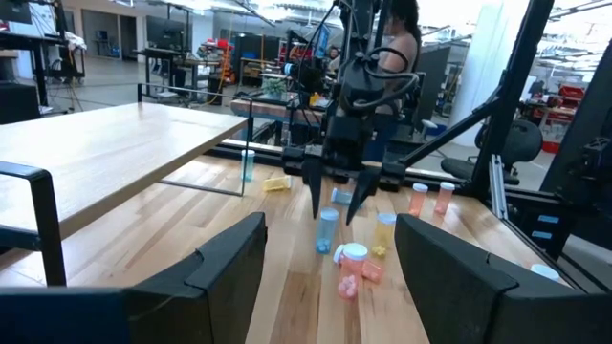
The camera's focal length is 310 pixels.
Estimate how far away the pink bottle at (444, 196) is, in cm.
63.9
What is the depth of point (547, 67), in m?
4.006
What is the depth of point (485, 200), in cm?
72.3
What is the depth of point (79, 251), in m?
0.364
